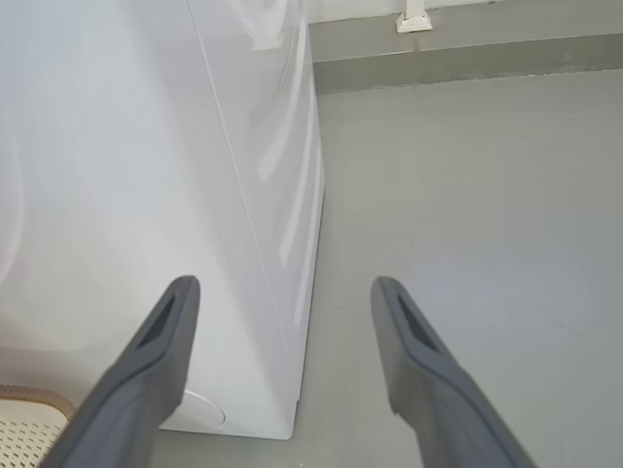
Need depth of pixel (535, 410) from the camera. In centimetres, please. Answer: Roughly 41.5 centimetres
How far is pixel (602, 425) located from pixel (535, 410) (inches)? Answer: Roughly 2.1 inches
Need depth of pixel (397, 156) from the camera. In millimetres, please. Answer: Roughly 730 millimetres
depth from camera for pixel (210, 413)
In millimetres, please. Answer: Roughly 362 millimetres
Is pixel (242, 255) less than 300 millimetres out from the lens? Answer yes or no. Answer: Yes
